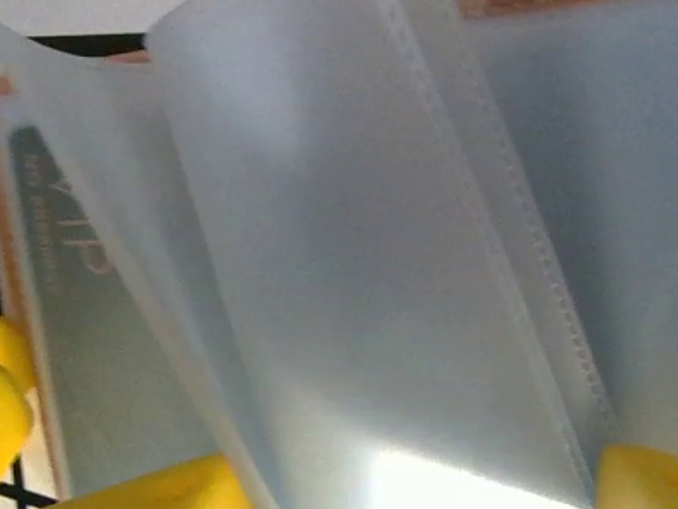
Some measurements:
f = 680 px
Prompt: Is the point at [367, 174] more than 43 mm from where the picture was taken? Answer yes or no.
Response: Yes.

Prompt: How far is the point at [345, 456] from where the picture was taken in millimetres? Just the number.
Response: 95

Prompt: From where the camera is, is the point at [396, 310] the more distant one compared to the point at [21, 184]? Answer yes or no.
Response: No.

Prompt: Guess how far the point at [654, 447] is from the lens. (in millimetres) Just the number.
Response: 85

